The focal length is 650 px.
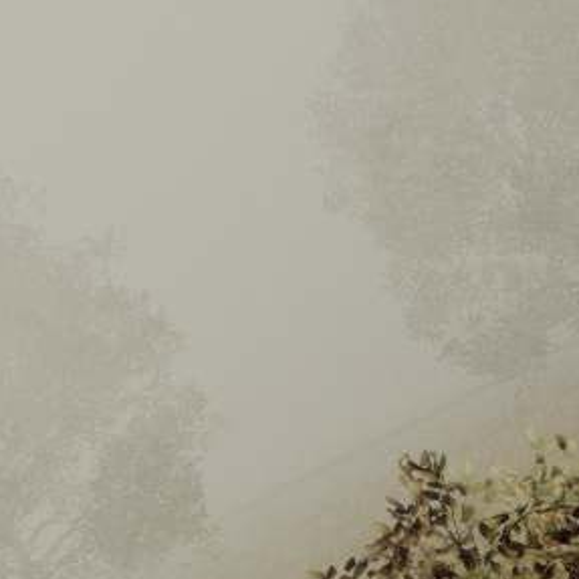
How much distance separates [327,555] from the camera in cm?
1672

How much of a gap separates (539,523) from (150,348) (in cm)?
2038

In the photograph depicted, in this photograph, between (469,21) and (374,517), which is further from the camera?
(469,21)

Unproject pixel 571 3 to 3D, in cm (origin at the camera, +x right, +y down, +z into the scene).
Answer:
(805, -810, 1888)

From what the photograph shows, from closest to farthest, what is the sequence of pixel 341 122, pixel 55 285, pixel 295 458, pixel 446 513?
pixel 446 513 → pixel 55 285 → pixel 341 122 → pixel 295 458

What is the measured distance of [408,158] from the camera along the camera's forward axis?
26.7 m

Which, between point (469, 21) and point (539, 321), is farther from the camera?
point (539, 321)

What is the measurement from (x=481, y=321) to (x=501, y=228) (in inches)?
187

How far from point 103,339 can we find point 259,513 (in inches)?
591

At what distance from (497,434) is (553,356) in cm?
1752

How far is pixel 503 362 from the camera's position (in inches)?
995

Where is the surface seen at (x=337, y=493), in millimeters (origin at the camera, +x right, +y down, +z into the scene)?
(1939, 8308, 25704)

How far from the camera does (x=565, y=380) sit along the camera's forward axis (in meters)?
26.0

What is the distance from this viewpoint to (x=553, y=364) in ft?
114

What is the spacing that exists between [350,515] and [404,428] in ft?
55.7

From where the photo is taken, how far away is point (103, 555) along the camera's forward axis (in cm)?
2011

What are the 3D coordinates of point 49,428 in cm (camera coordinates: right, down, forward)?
(-961, 564, 2552)

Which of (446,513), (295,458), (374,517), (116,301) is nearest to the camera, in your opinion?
(446,513)

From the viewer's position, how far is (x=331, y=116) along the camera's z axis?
26.0 meters

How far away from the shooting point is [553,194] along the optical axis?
67.0 feet
